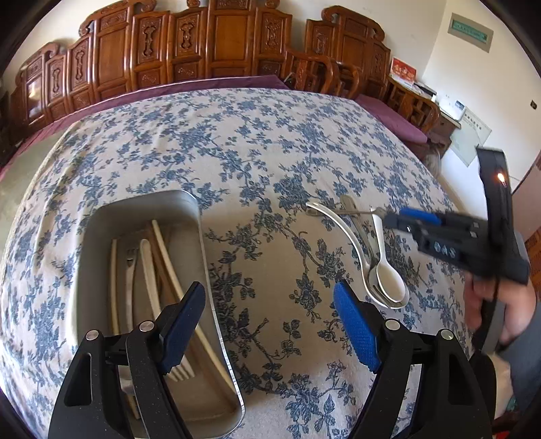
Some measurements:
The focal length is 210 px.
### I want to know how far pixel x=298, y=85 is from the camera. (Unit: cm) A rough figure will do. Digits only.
84

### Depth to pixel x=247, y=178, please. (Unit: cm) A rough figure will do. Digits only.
28

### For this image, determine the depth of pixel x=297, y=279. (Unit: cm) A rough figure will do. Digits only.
21

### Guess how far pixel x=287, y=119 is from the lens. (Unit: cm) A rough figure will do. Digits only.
41

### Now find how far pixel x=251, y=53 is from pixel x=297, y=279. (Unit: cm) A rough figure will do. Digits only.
123

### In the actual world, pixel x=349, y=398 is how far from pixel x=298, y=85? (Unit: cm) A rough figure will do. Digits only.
113

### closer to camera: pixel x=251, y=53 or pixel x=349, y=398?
pixel x=349, y=398

